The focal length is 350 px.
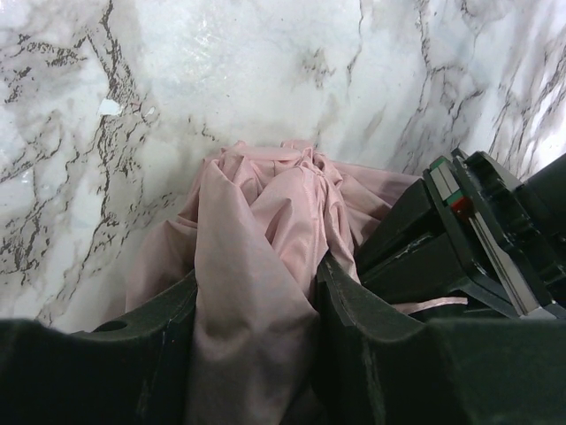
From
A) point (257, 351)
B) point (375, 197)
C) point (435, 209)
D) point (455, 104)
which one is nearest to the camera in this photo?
point (257, 351)

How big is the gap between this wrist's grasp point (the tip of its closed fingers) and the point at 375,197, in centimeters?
5.8

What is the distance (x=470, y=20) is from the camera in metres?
0.182

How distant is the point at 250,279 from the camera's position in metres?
0.101

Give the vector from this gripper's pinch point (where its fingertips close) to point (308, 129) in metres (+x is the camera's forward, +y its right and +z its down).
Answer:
(0.008, 0.016, -0.058)

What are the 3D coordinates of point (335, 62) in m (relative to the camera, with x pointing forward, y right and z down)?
(0.154, 0.022, -0.068)

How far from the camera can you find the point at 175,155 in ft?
0.443

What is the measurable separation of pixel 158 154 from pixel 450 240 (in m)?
0.112

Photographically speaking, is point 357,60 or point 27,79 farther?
point 357,60

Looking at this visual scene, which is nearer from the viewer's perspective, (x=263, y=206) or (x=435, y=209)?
(x=263, y=206)

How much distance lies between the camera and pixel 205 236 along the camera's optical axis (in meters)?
0.112

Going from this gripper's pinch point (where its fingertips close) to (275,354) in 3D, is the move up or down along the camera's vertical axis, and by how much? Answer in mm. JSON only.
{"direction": "down", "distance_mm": 20}

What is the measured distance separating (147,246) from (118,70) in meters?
0.064

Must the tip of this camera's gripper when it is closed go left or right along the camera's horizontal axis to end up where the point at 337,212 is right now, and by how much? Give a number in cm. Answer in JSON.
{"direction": "right", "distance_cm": 2.7}

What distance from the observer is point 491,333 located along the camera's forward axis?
0.032 m

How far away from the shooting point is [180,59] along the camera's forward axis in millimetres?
127

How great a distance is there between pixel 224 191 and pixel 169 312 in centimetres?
4.3

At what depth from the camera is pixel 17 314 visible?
126 millimetres

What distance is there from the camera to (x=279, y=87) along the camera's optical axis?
146mm

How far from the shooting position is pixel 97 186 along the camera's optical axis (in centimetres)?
12.6

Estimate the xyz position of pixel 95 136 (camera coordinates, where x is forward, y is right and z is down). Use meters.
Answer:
(0.121, -0.067, -0.027)

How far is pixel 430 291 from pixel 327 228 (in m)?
0.042

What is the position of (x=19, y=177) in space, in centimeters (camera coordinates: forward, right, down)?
(11.5, -8.9, -1.2)

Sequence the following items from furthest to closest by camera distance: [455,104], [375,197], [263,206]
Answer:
1. [455,104]
2. [375,197]
3. [263,206]

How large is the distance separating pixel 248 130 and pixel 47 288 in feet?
0.320

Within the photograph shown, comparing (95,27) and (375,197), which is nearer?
(95,27)

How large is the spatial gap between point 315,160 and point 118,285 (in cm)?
9.5
